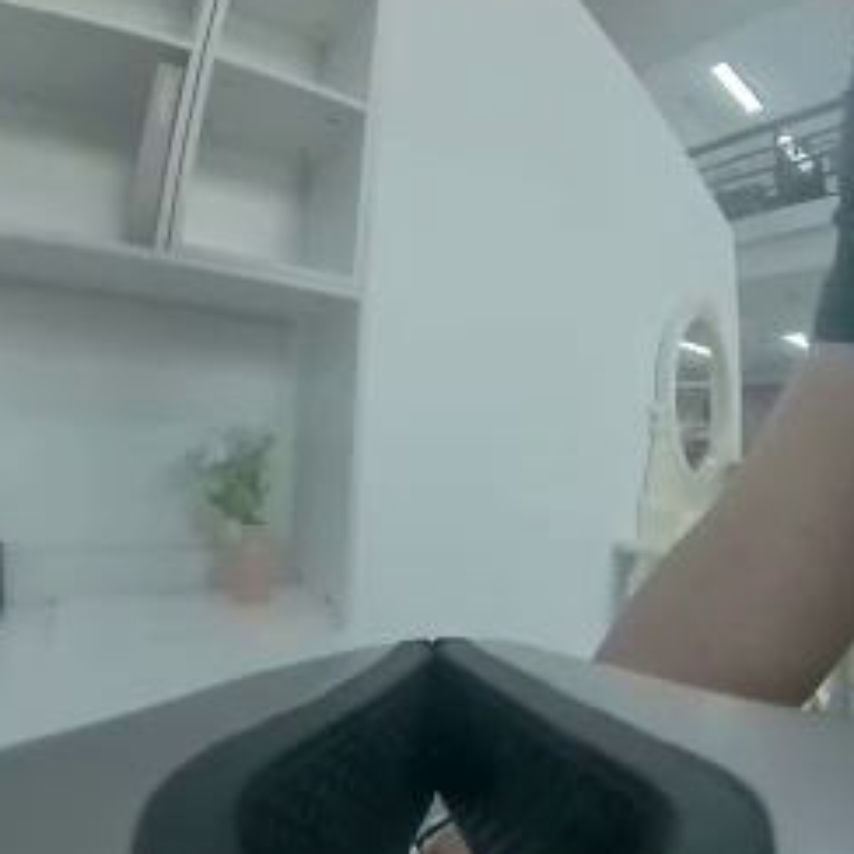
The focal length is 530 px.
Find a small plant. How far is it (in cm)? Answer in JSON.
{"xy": [236, 456], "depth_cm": 80.5}
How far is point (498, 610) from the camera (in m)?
1.25
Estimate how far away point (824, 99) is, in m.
3.28
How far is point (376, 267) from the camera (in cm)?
109.2
